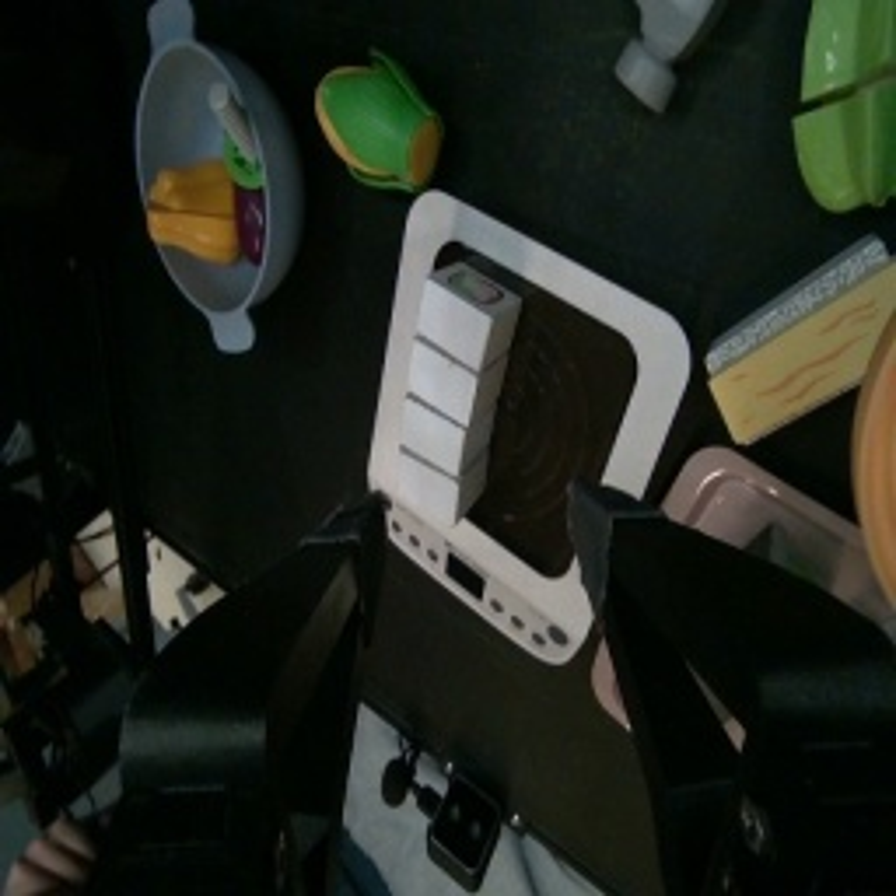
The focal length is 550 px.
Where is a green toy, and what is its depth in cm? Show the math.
Position in the image: (376, 120)
Edge pixels: (342, 155), (421, 96)
Size in the image = √((421 - 342)² + (155 - 96)²) = 99 px
Actual size ≈ 4.8 cm
Distance = focal length × actual size / size in the image = 550 × 4.8 / 99 = 26.7 cm
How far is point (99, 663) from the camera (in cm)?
66.1
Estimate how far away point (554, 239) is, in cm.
28.9
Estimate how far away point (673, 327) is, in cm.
23.9
